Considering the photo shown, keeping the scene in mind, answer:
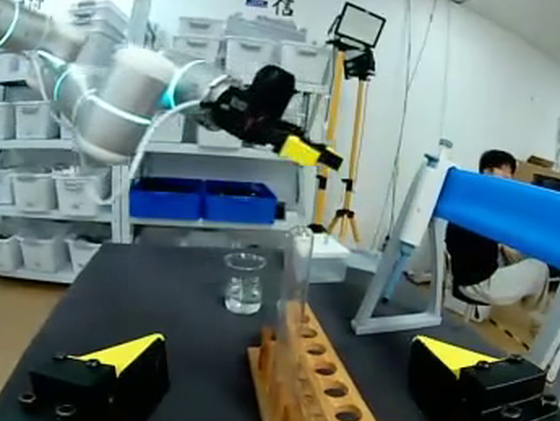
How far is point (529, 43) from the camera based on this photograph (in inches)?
109.20

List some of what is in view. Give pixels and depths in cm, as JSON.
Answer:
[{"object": "tube", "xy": [296, 277], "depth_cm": 25.6}]

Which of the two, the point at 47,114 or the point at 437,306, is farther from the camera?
the point at 47,114

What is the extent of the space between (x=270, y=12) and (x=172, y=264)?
2231 mm

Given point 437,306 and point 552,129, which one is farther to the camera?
point 552,129

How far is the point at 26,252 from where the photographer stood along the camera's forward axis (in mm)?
1750

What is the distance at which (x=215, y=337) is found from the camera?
17.91 inches

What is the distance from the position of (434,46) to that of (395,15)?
45.9 centimetres

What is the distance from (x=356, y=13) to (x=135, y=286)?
1718 millimetres

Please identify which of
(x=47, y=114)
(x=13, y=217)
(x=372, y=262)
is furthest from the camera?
(x=13, y=217)

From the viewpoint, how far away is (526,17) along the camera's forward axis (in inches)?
89.14

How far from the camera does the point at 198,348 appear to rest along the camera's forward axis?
0.422m

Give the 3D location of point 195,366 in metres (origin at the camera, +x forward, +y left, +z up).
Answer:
(0.382, 0.105, -0.190)

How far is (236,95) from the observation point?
1.499 feet

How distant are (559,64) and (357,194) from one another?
3.370 meters

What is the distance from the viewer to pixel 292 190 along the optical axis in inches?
101.96

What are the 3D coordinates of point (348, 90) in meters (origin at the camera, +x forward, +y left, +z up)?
(2.446, -0.509, 0.911)

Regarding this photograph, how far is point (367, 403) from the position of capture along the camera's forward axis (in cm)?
33.6
